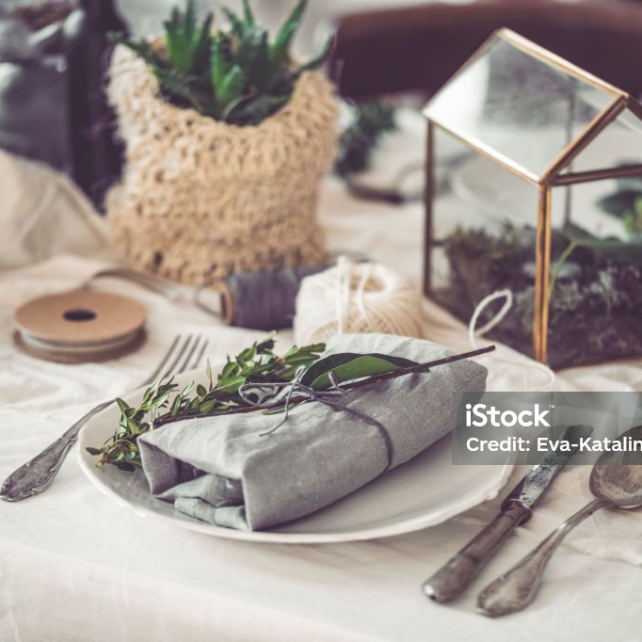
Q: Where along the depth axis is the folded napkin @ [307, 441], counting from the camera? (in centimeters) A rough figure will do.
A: 79 cm, roughly.
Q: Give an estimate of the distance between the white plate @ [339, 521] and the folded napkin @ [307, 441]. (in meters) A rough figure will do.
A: The distance is about 0.05 m.
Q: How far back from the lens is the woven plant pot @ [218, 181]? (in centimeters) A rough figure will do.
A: Roughly 105 cm.
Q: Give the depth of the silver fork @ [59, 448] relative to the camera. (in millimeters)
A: Somewhere near 858 mm.
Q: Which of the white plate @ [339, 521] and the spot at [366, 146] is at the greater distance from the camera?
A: It would be the spot at [366, 146].
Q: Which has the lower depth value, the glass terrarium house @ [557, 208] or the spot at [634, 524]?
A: Going with the spot at [634, 524].
